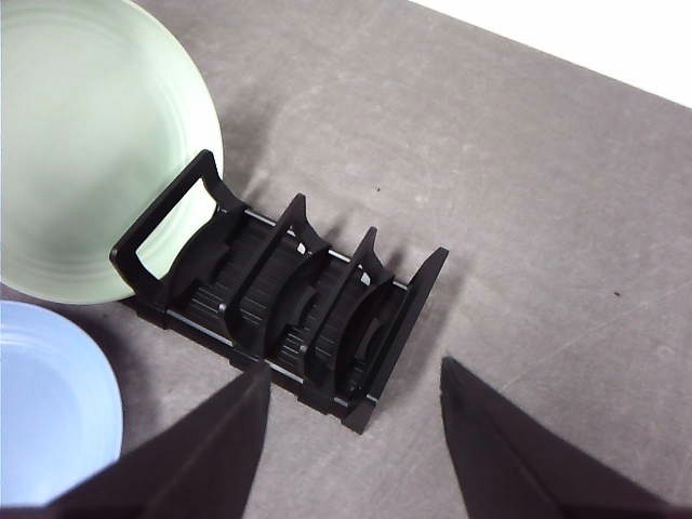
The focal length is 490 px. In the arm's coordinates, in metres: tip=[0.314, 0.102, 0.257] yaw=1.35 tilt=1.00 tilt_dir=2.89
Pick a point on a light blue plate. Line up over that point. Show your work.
Light blue plate: at (61, 416)
Where the gripper would land: (332, 517)
Gap right in the picture ~ -0.175 m
Gap up in the picture ~ 0.050 m
Picture right, in the arm's axes = (cos(yaw), sin(yaw)) = (cos(1.35), sin(1.35)) = (0.219, 0.976)
Picture up, in the arm's axes = (-sin(yaw), cos(yaw)) = (-0.976, 0.219)
Move = gap right * picture right + gap up * picture up = -0.175 * (0.219, 0.976) + 0.050 * (-0.976, 0.219) = (-0.087, -0.160) m
Goal = tip + move = (0.314, 0.102) + (-0.087, -0.160) = (0.227, -0.058) m
Length of the move = sqrt((-0.087)**2 + (-0.160)**2) = 0.182 m
Already lined up (within 0.02 m)? 0.182 >= 0.02, so no
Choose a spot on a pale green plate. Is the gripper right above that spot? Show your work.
Pale green plate: at (109, 112)
Where the gripper would land: (332, 517)
Gap right in the picture ~ -0.165 m
Gap up in the picture ~ 0.227 m
Picture right, in the arm's axes = (cos(yaw), sin(yaw)) = (cos(1.35), sin(1.35)) = (0.219, 0.976)
Picture up, in the arm's axes = (-sin(yaw), cos(yaw)) = (-0.976, 0.219)
Move = gap right * picture right + gap up * picture up = -0.165 * (0.219, 0.976) + 0.227 * (-0.976, 0.219) = (-0.258, -0.111) m
Goal = tip + move = (0.314, 0.102) + (-0.258, -0.111) = (0.056, -0.009) m
Length of the move = sqrt((-0.258)**2 + (-0.111)**2) = 0.281 m
Lined up (within 0.02 m)? 0.281 >= 0.02, so no
